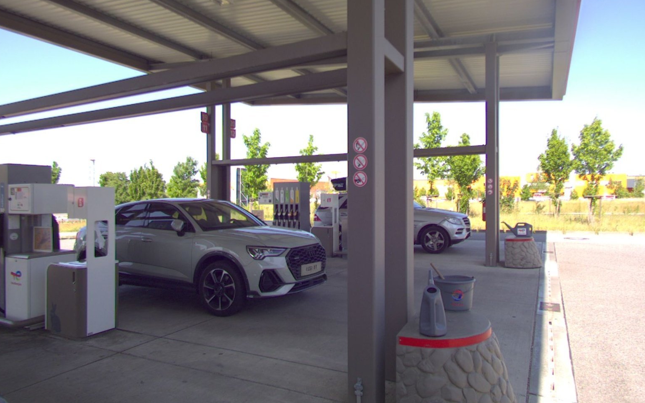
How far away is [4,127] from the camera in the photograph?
6.21 m

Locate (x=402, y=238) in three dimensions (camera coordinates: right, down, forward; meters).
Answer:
(2.23, 1.00, 11.60)

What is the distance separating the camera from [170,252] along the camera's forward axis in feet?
18.9

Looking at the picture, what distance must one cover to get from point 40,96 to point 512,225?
28.6 feet

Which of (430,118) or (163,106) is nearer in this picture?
(163,106)

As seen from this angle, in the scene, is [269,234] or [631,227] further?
[631,227]

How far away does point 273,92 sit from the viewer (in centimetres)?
398

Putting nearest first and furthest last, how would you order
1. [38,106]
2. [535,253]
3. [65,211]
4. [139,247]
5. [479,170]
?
[38,106] < [65,211] < [139,247] < [535,253] < [479,170]

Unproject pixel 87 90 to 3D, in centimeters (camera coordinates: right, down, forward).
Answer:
(-229, -105, 406)

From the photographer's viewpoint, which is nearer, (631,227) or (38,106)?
(38,106)

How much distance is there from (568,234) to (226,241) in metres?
16.0

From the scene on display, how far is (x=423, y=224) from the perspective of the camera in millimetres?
11334

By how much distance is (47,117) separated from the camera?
222 inches

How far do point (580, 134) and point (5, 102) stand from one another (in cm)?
2401

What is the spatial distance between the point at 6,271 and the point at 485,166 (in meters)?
29.4

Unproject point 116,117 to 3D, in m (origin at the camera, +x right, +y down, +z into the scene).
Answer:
(-2.52, -0.99, 5.09)

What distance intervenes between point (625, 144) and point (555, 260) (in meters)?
14.4

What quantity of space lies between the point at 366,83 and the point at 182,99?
249 centimetres

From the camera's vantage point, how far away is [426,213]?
37.5 ft

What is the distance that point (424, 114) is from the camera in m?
24.2

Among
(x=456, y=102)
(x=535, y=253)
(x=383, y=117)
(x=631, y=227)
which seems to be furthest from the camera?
(x=631, y=227)

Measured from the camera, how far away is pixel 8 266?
509cm

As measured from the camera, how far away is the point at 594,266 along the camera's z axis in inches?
339
